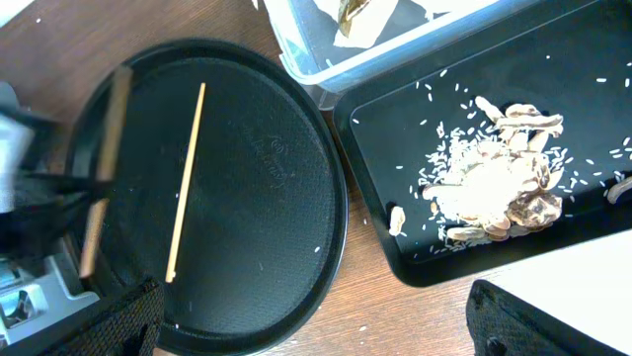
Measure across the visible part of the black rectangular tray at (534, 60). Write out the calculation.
True size ≈ 20.1 cm
Edge pixels: (474, 34), (537, 254)
Apparent size = sqrt((537 - 474)^2 + (254 - 34)^2) = 229 px
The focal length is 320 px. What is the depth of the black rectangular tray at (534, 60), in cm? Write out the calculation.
Depth = focal length * true size / apparent size = 320 * 20.1 / 229 = 28.1 cm
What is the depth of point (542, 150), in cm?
28.5
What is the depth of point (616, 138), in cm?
27.2
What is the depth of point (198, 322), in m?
0.386
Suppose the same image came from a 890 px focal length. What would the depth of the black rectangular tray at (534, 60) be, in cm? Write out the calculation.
Depth = focal length * true size / apparent size = 890 * 20.1 / 229 = 78.1 cm
